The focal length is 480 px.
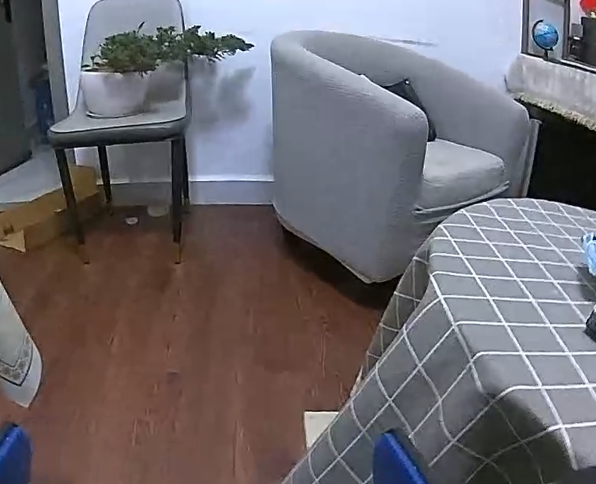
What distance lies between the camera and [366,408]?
367mm

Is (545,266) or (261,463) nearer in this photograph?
(545,266)

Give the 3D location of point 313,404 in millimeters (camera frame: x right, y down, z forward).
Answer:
(39, 326, 933)

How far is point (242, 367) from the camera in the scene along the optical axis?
1018 mm

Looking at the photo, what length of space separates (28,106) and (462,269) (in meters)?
2.81

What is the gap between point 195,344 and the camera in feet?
3.53

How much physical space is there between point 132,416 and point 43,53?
98.51 inches

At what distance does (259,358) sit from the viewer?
105.3 centimetres

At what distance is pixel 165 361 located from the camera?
101.0 centimetres

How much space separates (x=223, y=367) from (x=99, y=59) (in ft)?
3.04

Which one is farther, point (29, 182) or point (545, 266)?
point (29, 182)

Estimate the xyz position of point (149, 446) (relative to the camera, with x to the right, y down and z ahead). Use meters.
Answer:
(-0.265, 0.376, 0.791)

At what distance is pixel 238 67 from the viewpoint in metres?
1.65

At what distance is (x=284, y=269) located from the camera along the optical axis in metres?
1.42

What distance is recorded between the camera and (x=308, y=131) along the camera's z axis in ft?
4.03

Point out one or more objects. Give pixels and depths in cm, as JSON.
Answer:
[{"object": "grey armchair", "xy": [389, 151], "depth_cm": 103.4}, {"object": "checked table", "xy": [552, 392], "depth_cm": 25.1}, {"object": "potted plant", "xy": [122, 106], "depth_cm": 133.2}]

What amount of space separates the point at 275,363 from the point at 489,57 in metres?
1.48

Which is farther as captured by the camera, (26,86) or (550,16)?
(26,86)
